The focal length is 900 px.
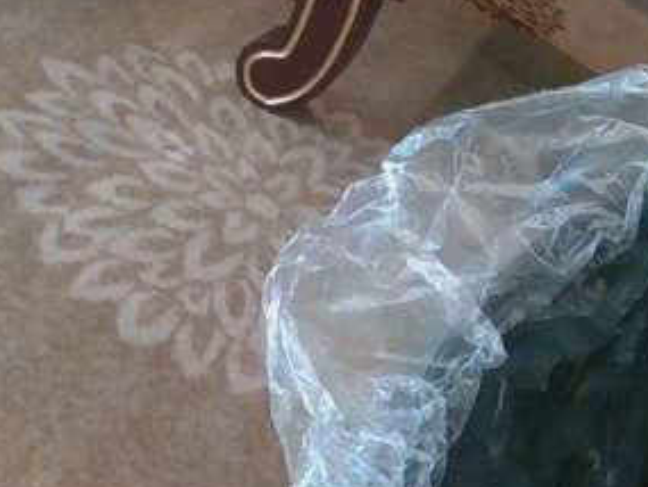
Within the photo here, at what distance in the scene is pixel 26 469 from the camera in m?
0.537

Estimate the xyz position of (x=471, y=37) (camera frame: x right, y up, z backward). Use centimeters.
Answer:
(21.1, 29.1, -132.1)

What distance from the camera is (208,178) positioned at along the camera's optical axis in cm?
82.0

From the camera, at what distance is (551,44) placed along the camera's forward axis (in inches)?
57.00

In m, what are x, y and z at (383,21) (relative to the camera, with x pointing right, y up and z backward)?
(0.078, 0.289, -1.219)

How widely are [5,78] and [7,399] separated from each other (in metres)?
0.340

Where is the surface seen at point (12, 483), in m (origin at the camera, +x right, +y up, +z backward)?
(-0.189, -0.145, -0.527)

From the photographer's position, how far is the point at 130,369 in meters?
0.627

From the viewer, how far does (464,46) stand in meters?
1.286

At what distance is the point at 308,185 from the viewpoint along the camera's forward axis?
879 millimetres

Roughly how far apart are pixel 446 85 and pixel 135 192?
54.4cm

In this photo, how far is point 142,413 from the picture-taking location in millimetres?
606

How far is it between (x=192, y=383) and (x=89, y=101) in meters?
0.314

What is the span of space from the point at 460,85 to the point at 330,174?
0.358 meters

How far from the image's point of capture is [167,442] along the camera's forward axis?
1.961 feet

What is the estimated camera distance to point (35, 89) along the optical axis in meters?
0.801
